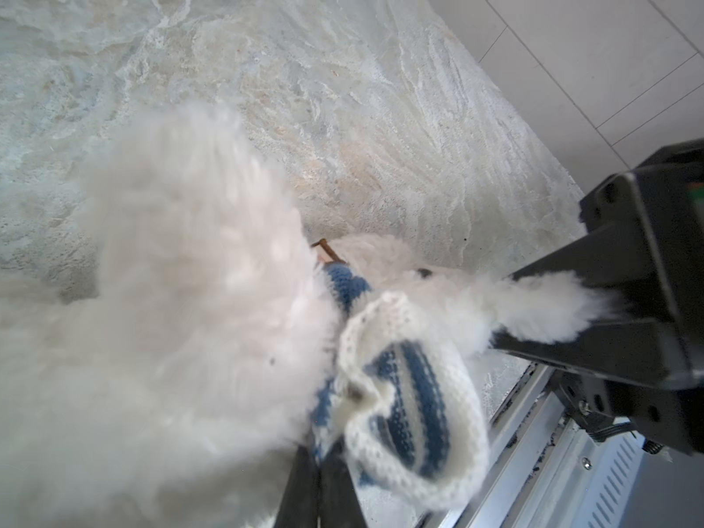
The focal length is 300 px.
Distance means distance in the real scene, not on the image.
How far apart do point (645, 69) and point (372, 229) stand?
51.6cm

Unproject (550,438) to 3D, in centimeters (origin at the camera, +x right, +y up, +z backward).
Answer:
(19.7, -16.5, -31.4)

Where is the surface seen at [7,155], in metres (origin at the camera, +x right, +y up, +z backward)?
(-0.252, 0.076, -0.192)

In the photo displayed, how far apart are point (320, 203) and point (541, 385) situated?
0.968 feet

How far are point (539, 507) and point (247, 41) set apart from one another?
1.767ft

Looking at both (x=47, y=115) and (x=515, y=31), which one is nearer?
(x=47, y=115)

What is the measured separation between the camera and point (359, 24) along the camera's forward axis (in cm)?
47.3

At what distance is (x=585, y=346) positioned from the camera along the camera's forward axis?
11.6 cm

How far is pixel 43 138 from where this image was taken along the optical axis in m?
0.208

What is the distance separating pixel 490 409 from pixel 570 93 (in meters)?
0.552

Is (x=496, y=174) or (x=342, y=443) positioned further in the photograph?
(x=496, y=174)

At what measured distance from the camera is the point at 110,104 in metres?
0.244

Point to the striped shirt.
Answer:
[405, 412]

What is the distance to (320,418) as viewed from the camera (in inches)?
3.14

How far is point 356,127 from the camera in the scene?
37.4 cm

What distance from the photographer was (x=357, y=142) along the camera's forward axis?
36.4 centimetres

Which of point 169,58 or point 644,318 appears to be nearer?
point 644,318

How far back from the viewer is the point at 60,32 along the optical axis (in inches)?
9.87
